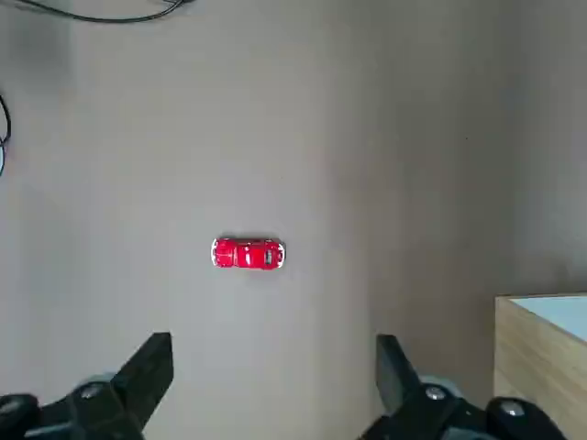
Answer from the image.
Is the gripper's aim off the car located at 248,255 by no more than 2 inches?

No.

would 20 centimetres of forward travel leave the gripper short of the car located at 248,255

Yes.

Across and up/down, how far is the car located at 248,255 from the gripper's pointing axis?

Left 2.8 inches and down 1.9 inches.

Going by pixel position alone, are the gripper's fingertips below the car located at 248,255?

Yes.

